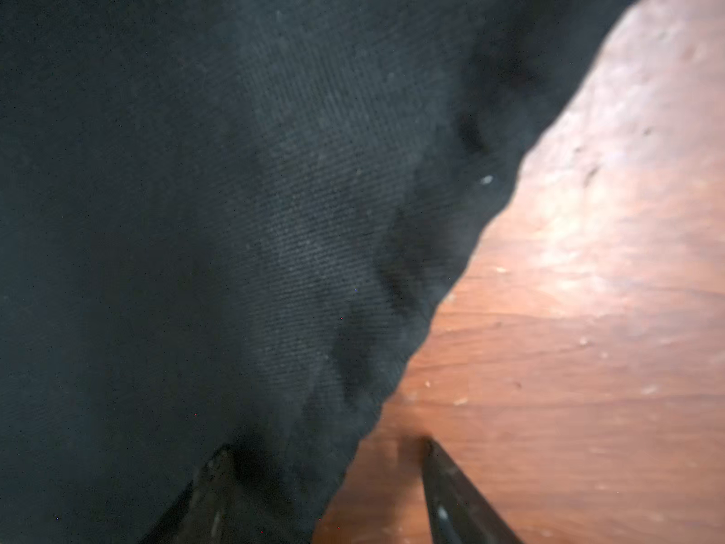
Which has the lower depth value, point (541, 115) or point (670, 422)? point (541, 115)
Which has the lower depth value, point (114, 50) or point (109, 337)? point (114, 50)
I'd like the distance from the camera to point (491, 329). 8.2 centimetres
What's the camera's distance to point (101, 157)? 7.1 centimetres
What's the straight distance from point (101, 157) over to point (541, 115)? 10.1 centimetres
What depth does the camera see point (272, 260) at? 7.5 centimetres
